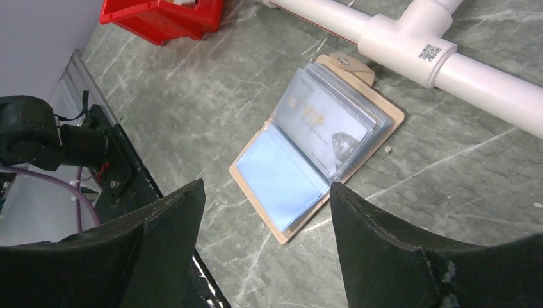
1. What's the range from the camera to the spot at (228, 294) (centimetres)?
29 centimetres
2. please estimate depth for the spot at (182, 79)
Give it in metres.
0.39 metres
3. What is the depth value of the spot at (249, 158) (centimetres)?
29 centimetres
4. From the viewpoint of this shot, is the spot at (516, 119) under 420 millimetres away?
yes
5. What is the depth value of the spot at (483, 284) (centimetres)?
4 centimetres
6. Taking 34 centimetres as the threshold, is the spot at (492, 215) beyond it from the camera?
no
